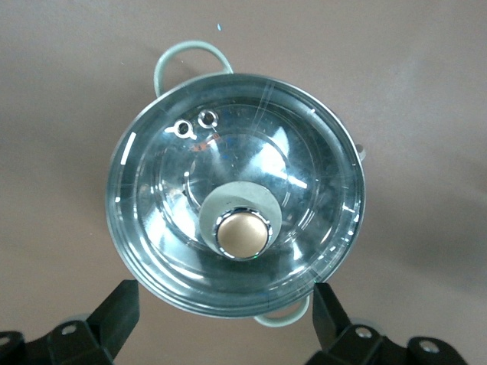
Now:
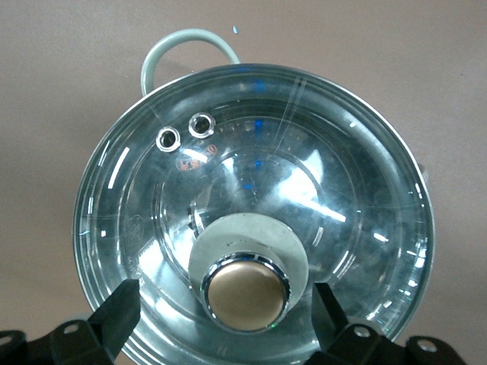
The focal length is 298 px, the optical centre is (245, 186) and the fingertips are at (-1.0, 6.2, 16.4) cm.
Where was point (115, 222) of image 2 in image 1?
[132, 190]
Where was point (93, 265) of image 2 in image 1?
[118, 221]
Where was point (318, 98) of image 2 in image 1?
[289, 99]
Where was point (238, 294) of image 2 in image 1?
[237, 234]
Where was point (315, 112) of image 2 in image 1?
[286, 108]
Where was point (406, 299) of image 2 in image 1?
[345, 244]
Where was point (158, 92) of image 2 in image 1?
[173, 93]
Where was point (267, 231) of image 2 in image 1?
[254, 193]
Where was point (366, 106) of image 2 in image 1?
[323, 107]
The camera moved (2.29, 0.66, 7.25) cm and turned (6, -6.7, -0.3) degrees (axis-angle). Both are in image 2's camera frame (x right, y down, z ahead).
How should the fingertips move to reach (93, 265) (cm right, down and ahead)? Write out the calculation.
Match in image 1: (118, 221)
Lens distortion: small
Corrected for the turn = (118, 221) rotated by (-6, 6.7, 0.3) degrees = (155, 250)
Parallax in x = 155 − 93 = 62 px
Pixels from centre = 155 − 245 = -90 px
Depth = (focal length × move right − pixels from centre × move ahead) / parallax = (298 × 2.29 − (-90) × 7.25) / 62 = (682.42 − (-652.5)) / 62 = 1334.92 / 62 = 21.5 cm
Right of the camera ≈ -11.1 cm
Down from the camera ≈ 5.8 cm
Offset = (right, down, depth) − fingertips = (-11.1, 5.8, 21.5) − (-1.0, 6.2, 16.4) = (-10.1, -0.4, 5.1) cm
Would closing now pinch that exact spot? no
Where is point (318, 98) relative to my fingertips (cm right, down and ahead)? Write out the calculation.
Match in image 1: (289, 99)
Lens distortion: small
Corrected for the turn = (289, 99) rotated by (-6, 6.7, 0.3) degrees = (324, 131)
Parallax in y = 131 − 98 = 33 px
Pixels from centre = 131 − 186 = -55 px
Depth = (focal length × move down − pixels from centre × move ahead) / parallax = (298 × 0.66 − (-55) × 7.25) / 33 = (196.68 − (-398.75)) / 33 = 595.43 / 33 = 18.0 cm
Right of the camera = (x − centre x) × depth / focal length = (318 − 245) × 18.0 / 298 = 4.4 cm
Down from the camera = (y − centre y) × depth / focal length = (98 − 186) × 18.0 / 298 = -5.3 cm
Offset = (right, down, depth) − fingertips = (4.4, -5.3, 18.0) − (-1.0, 6.2, 16.4) = (5.4, -11.5, 1.6) cm
Would closing now pinch that exact spot? no
